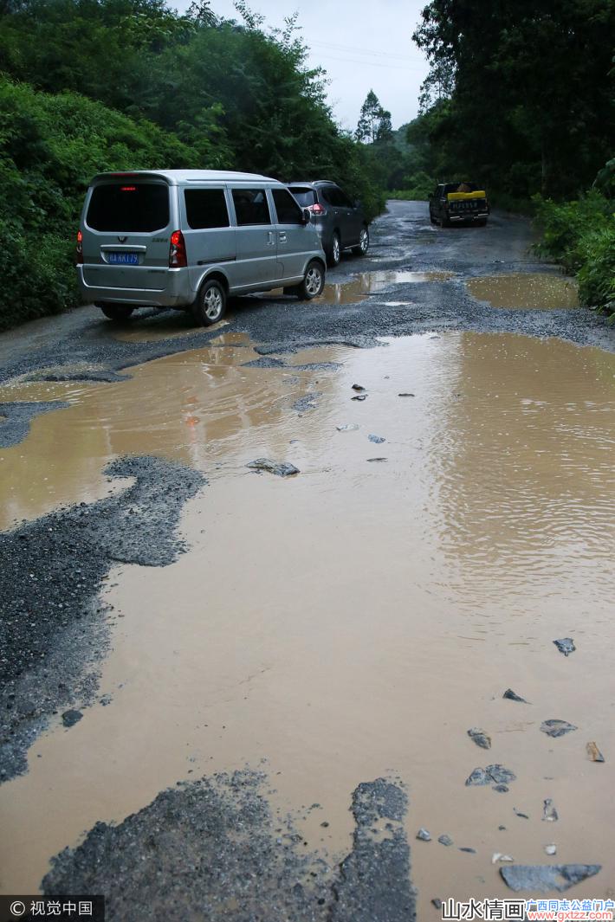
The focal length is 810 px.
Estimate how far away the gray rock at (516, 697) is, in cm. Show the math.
Opposite edges: (502, 697), (527, 703)
Real size ~ 11.1 cm
Apparent size = sqrt((527 - 502)**2 + (703 - 697)**2) = 26 px
Depth = focal length * real size / apparent size = 810 * 11.1 / 26 = 345.8 cm
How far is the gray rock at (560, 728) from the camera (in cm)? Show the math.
Opposite edges: (540, 729), (576, 729)
Real size ~ 14.5 cm
Apparent size = 576 - 540 = 36 px
Depth = focal length * real size / apparent size = 810 * 14.5 / 36 = 326.2 cm
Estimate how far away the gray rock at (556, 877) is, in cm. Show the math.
Opposite edges: (499, 872), (599, 872)
Real size ~ 31.8 cm
Apparent size = 599 - 499 = 100 px
Depth = focal length * real size / apparent size = 810 * 31.8 / 100 = 257.6 cm
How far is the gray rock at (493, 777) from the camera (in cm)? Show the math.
Opposite edges: (470, 773), (514, 781)
Real size ~ 16.2 cm
Apparent size = sqrt((514 - 470)**2 + (781 - 773)**2) = 45 px
Depth = focal length * real size / apparent size = 810 * 16.2 / 45 = 291.6 cm
